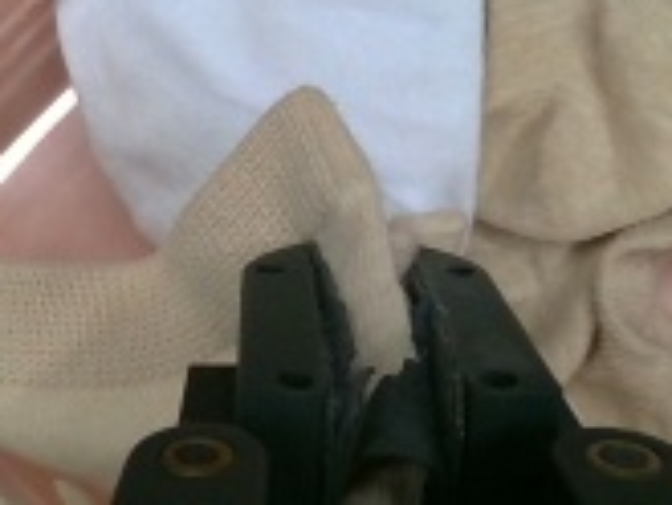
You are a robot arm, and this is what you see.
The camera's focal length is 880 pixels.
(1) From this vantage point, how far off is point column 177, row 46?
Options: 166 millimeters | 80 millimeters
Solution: 166 millimeters
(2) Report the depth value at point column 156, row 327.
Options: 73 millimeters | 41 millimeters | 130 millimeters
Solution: 130 millimeters
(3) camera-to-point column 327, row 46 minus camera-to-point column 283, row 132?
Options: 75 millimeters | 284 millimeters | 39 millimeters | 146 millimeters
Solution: 39 millimeters
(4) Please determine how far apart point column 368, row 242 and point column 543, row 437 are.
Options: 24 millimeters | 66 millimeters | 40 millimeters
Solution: 40 millimeters
